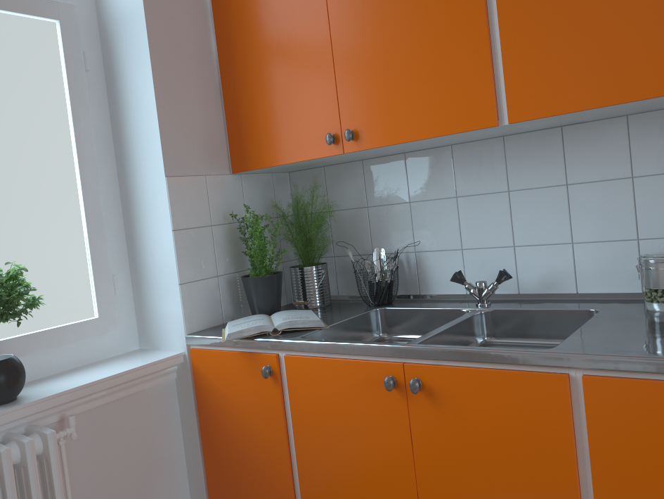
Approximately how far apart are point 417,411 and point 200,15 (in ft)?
5.26

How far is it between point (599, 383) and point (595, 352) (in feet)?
0.21

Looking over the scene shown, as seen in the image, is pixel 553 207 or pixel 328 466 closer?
pixel 328 466

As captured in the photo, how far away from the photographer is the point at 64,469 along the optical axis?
1769 millimetres

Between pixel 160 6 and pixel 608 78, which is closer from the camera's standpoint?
pixel 608 78

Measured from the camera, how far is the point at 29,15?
1.98 m

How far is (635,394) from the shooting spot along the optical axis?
1.33 metres

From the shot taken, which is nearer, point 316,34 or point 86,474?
point 86,474

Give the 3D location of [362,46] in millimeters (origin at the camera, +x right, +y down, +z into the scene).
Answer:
(95, -640, 1957)

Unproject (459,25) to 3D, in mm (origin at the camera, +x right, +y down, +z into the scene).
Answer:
(361, -632, 1768)

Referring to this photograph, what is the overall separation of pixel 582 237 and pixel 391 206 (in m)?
0.69

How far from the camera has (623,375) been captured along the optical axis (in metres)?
1.35

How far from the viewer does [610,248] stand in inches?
77.0

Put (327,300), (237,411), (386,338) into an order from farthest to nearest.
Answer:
(327,300)
(386,338)
(237,411)

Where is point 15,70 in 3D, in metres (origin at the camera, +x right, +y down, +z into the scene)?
(-1.02, -0.58, 1.95)

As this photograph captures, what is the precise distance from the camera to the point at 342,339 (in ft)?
6.83

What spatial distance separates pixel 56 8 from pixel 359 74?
1.06 metres

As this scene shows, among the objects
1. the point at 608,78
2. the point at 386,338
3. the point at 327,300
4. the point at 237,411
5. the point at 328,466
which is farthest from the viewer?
the point at 327,300

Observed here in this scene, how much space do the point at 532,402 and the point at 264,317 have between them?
95 centimetres

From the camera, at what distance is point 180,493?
2.20m

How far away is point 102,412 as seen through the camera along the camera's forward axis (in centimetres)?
196

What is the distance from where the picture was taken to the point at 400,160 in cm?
233

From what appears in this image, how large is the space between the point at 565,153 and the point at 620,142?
16 centimetres
